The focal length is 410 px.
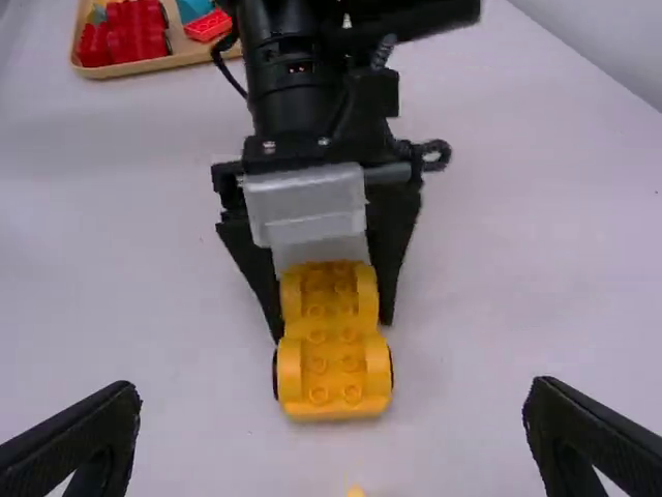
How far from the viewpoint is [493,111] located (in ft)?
1.28

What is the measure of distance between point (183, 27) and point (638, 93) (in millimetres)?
526

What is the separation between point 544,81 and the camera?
0.42 meters

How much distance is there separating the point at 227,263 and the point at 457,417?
0.17m

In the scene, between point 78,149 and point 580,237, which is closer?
point 580,237

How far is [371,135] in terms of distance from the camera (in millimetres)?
172

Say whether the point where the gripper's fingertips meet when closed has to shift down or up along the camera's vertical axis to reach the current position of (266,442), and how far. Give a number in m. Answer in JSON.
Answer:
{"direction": "down", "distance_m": 0.062}

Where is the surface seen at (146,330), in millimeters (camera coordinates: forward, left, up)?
(247, 114, -47)

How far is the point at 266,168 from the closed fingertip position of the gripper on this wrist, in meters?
0.10

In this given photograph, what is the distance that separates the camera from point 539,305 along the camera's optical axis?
0.26 m

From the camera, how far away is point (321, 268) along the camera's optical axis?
0.23 m

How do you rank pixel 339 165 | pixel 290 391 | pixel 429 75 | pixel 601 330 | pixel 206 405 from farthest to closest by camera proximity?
pixel 429 75 > pixel 601 330 > pixel 206 405 > pixel 290 391 > pixel 339 165

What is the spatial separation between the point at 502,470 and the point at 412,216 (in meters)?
0.13

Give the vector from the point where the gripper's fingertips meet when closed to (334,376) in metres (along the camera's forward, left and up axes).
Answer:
(0.108, 0.000, -0.027)

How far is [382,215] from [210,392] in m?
0.13

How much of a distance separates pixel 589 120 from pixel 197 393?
1.340ft

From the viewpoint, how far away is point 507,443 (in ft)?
0.68

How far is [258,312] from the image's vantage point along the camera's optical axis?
25.5 cm

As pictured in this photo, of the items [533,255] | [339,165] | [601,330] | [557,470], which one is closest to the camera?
[557,470]

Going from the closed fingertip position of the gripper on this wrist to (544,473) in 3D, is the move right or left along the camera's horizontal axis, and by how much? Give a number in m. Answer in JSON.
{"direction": "right", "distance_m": 0.045}

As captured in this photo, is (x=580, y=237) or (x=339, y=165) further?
(x=580, y=237)

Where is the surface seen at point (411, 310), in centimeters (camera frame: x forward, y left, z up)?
(25.5, -4.9, -3.6)

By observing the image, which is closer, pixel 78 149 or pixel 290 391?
pixel 290 391

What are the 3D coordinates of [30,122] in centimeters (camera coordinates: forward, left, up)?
(38.3, 28.8, 12.5)

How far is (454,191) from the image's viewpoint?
321 millimetres

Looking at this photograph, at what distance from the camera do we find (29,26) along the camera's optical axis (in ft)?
1.68

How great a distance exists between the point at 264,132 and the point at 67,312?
0.17m
